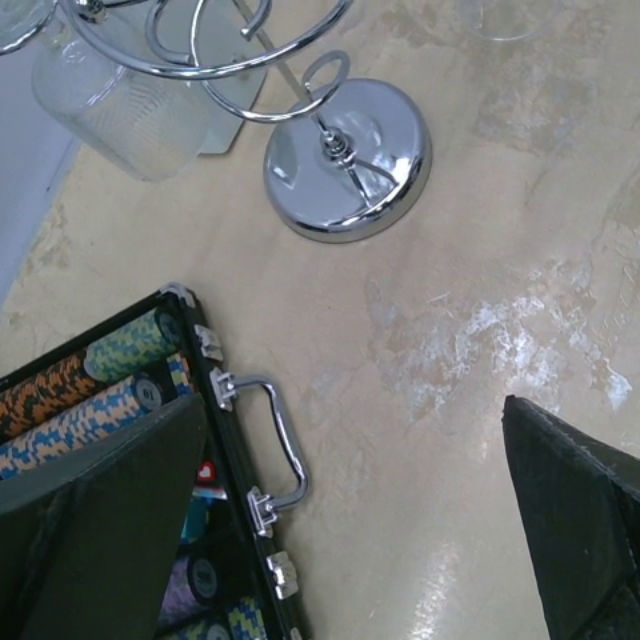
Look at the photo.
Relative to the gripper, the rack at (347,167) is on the left.
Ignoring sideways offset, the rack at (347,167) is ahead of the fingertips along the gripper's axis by 0.297 meters.
